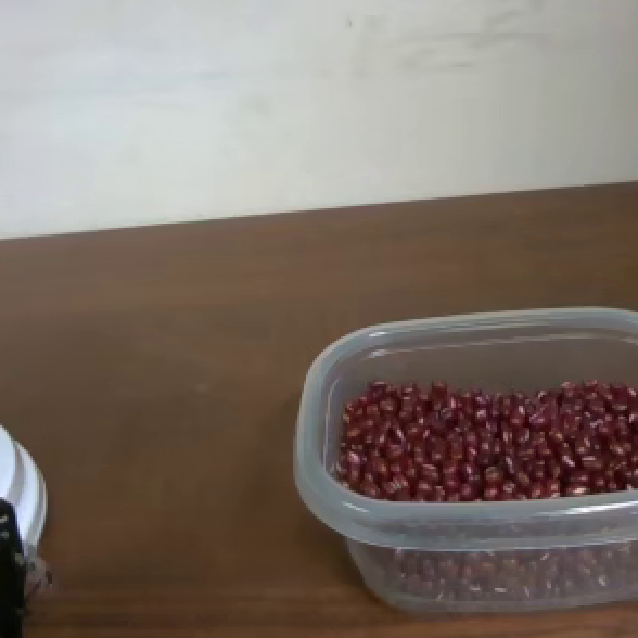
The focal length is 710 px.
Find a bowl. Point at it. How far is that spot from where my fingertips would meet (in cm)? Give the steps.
Where the fingertips would meet: pixel (367, 542), depth: about 9.5 cm
Bowl: pixel (552, 554), depth: about 23.6 cm
Forward = object depth - fingertip depth = 23.6 - 9.5 = 14.1 cm
Right of the fingertips: about 6.2 cm
Down from the fingertips: about 5.6 cm
Distance = sqrt(forward^2 + right^2 + down^2) = sqrt(14.1^2 + 6.2^2 + 5.6^2) = 16.4 cm
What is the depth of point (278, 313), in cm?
47.8
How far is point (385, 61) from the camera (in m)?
0.567
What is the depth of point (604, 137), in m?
0.599
